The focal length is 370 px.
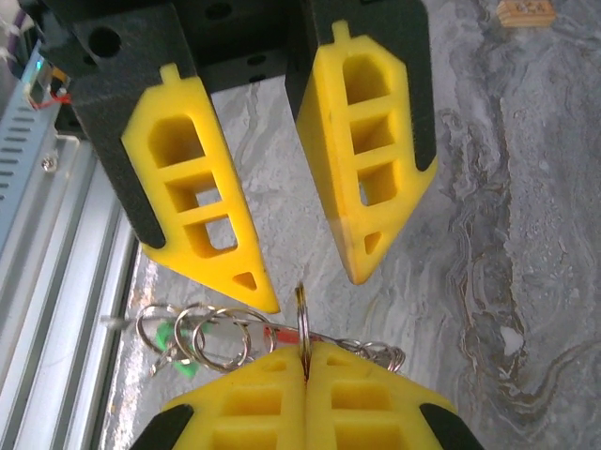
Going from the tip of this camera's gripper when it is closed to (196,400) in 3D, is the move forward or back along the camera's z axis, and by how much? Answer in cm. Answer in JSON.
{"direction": "back", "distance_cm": 2.8}

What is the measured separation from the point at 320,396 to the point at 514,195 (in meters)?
0.336

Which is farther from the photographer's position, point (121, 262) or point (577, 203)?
point (577, 203)

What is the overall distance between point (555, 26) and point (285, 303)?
0.467m

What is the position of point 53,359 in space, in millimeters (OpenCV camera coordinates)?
(-169, 91, 247)

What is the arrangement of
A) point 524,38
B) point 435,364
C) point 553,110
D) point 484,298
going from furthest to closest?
point 524,38
point 553,110
point 484,298
point 435,364

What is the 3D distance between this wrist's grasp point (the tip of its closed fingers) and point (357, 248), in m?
0.032

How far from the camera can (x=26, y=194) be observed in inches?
11.46

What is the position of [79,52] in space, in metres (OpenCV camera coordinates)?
(-0.051, -0.040, 0.083)

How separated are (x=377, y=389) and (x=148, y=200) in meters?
0.063

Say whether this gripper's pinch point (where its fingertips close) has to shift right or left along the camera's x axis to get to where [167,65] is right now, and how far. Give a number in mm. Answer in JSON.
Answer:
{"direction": "left", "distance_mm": 29}

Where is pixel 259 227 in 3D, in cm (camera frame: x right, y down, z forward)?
(-3.4, 0.2, 29.9)

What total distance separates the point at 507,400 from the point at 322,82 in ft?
0.924

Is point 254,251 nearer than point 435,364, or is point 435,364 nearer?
point 254,251

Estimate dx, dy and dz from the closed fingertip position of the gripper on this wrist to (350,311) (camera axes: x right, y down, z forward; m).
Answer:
(0.036, 0.030, 0.186)

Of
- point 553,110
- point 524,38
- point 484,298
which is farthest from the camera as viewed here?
point 524,38

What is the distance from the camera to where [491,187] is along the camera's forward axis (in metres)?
0.337

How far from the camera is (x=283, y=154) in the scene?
12.97 inches

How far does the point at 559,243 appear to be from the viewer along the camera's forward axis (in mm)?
320

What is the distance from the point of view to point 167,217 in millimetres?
84

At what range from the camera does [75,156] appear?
309 millimetres

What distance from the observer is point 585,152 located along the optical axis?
0.365 metres

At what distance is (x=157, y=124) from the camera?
0.079 m

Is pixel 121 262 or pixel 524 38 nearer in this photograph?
pixel 121 262

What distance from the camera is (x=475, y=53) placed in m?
0.408

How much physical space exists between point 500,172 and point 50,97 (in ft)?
1.361

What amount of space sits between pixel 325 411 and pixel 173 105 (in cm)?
6.7
